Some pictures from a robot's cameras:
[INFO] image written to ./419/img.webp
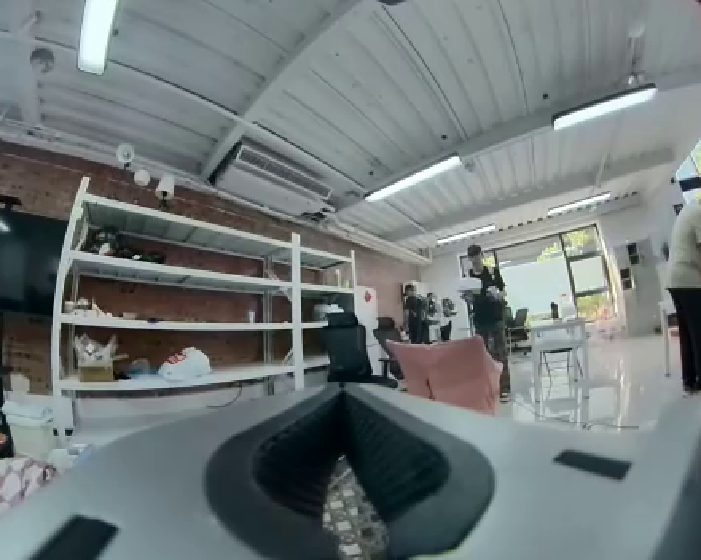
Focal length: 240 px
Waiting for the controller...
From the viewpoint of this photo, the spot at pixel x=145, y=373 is 1.4 m away.
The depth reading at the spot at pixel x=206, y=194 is 2.4 m.
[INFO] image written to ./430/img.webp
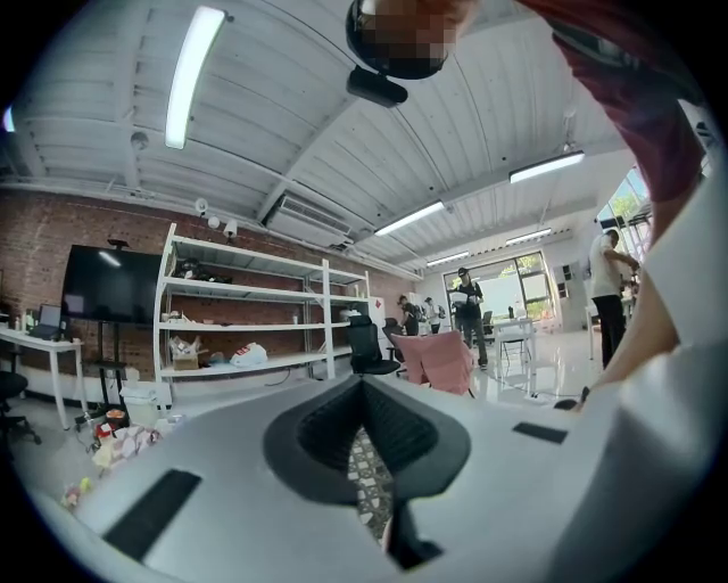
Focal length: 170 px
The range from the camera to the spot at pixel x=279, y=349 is 2.4 m.
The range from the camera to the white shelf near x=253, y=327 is 1.6 m.
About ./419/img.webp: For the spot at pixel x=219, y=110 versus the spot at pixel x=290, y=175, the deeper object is the spot at pixel x=290, y=175.
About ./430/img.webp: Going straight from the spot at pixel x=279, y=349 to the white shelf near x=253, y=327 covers 0.9 m.
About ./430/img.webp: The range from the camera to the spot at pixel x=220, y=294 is 1.7 m.
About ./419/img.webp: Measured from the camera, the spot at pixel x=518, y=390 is 2.7 m away.
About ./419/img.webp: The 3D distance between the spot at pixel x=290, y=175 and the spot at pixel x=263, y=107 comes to 1.0 m.
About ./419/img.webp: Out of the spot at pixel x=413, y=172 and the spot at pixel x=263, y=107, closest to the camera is the spot at pixel x=263, y=107.
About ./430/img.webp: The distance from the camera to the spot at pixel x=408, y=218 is 2.9 m.
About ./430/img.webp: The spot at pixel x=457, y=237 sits 4.2 m from the camera.
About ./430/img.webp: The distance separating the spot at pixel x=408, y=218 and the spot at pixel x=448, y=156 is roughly 1.2 m.
